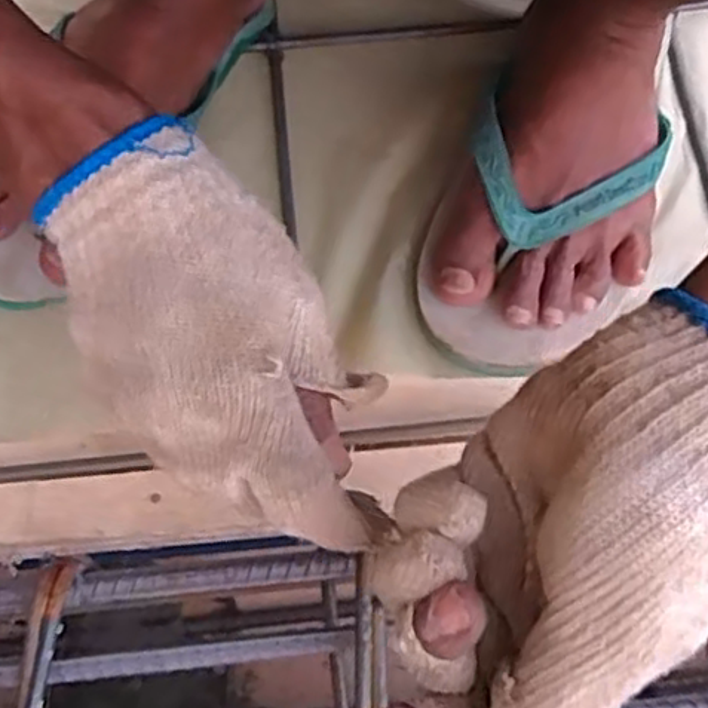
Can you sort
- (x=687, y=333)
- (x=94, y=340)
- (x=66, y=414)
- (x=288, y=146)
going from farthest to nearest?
(x=288, y=146) → (x=66, y=414) → (x=94, y=340) → (x=687, y=333)

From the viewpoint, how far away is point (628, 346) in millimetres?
281

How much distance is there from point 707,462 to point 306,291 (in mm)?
137

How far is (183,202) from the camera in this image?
0.297m

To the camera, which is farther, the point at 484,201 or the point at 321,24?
the point at 321,24

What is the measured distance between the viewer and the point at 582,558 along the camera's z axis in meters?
0.262

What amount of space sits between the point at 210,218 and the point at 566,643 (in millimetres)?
168

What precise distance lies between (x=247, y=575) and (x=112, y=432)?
103 millimetres

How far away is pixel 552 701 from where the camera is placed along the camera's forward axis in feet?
0.872

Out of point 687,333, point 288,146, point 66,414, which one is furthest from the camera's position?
point 288,146

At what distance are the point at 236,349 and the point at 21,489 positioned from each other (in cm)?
22.2

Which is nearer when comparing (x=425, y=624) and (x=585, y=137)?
(x=425, y=624)

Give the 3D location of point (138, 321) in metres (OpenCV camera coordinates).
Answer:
(-0.073, -0.012, 0.296)

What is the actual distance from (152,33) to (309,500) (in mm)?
273

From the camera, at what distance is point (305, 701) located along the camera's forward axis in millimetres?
627

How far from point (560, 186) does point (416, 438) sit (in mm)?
152

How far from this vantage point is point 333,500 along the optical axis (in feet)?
1.023

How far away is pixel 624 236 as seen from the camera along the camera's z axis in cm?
48.2

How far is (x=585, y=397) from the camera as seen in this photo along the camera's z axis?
0.282 meters

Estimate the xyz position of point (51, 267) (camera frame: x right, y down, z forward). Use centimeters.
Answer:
(-16.3, -4.7, 46.3)

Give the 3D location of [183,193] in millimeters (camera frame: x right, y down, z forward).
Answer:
(-59, -56, 297)

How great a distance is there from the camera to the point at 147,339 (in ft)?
0.968

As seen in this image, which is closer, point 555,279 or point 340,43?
point 555,279
